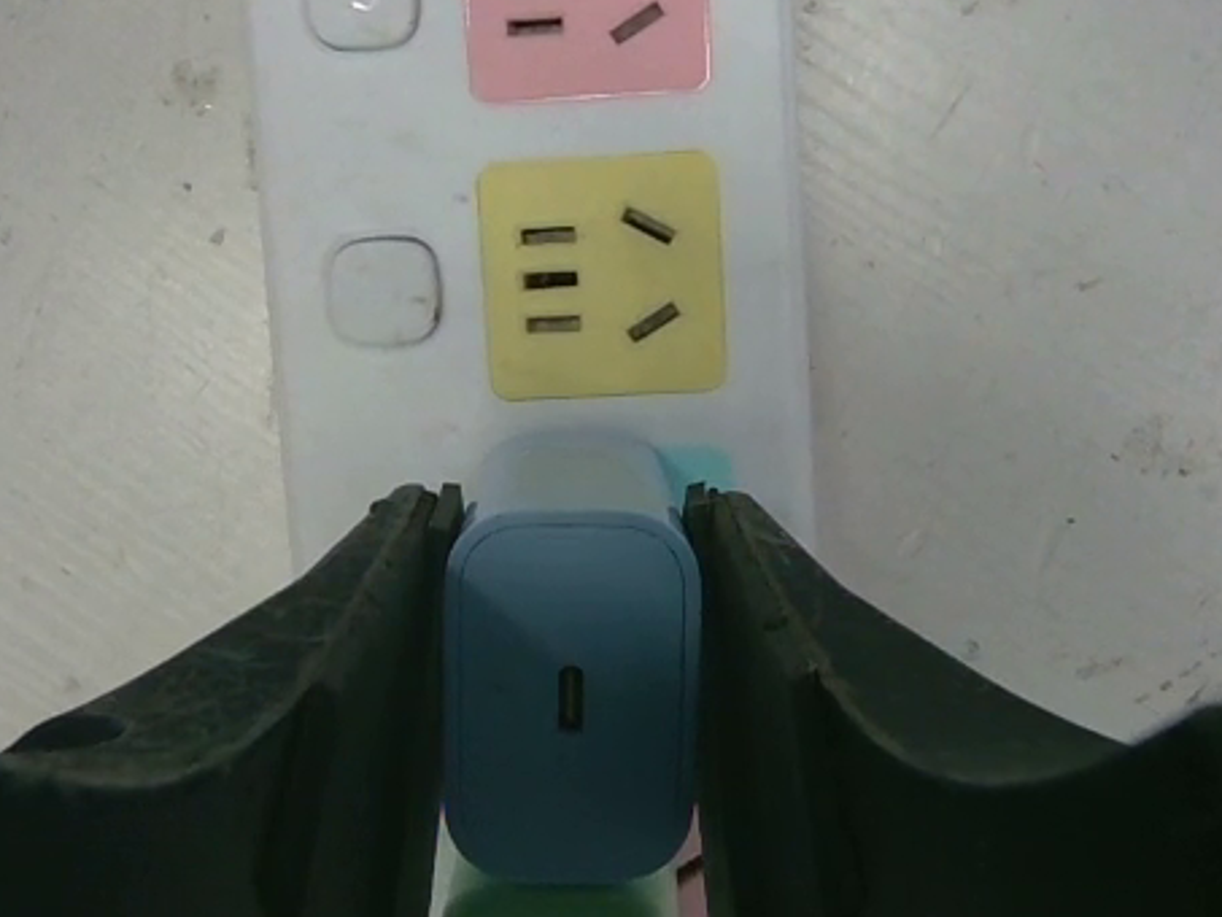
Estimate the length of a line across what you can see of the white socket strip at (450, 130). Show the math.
True size ≈ 7.7 cm
Opposite edges: (256, 144), (792, 108)
Size in pixels = √((792 − 256)² + (144 − 108)²) = 537 px
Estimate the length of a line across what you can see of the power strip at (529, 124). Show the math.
True size ≈ 7.7 cm
Opposite edges: (257, 143), (789, 107)
Size in pixels = √((789 − 257)² + (143 − 107)²) = 533 px
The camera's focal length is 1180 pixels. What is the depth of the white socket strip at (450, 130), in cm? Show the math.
Depth = focal length × true size ÷ size in pixels = 1180 × 7.7 ÷ 537 = 16.9 cm
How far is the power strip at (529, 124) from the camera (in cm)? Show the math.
Depth = focal length × true size ÷ size in pixels = 1180 × 7.7 ÷ 533 = 17.0 cm
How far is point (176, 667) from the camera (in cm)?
8.7
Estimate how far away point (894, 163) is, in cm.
19.1
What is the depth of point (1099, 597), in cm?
19.6
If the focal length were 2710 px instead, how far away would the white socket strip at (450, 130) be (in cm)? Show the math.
Depth = focal length × true size ÷ size in pixels = 2710 × 7.7 ÷ 537 = 38.9 cm
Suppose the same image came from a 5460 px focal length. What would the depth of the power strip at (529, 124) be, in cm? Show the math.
Depth = focal length × true size ÷ size in pixels = 5460 × 7.7 ÷ 533 = 78.9 cm
